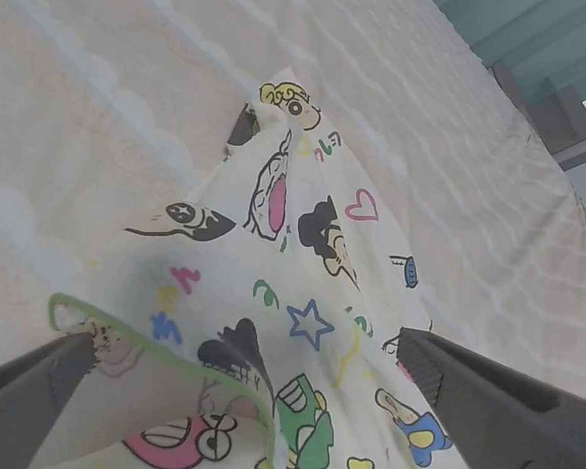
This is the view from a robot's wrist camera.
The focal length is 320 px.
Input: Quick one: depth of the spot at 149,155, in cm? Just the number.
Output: 13.9
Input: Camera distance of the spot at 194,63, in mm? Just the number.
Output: 170
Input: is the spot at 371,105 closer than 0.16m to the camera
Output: No.
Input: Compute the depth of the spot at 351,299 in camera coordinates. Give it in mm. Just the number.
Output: 181
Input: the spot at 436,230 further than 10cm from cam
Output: Yes.
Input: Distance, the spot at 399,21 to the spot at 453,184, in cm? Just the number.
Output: 30.8
